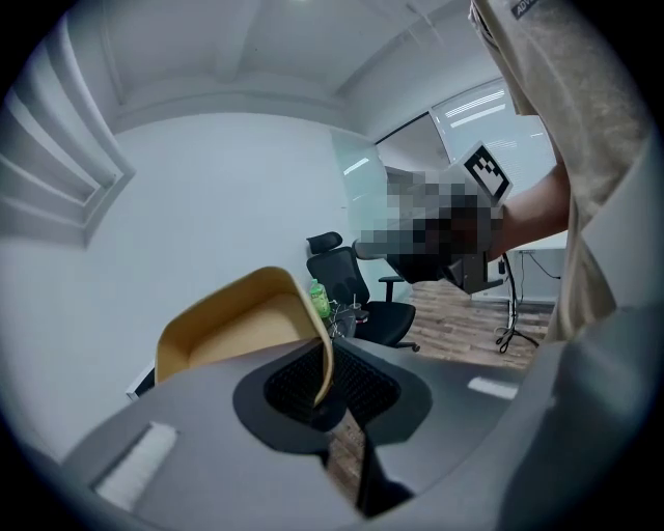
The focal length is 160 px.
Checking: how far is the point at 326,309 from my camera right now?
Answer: 0.8 m
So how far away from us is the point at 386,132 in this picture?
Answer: 1.7 m
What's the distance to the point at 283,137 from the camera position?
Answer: 1.2 m
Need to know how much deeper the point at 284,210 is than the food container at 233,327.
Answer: 1.1 m
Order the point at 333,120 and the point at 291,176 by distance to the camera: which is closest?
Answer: the point at 291,176
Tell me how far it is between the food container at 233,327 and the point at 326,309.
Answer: 0.7 m
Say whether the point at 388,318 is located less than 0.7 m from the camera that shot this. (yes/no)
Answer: no
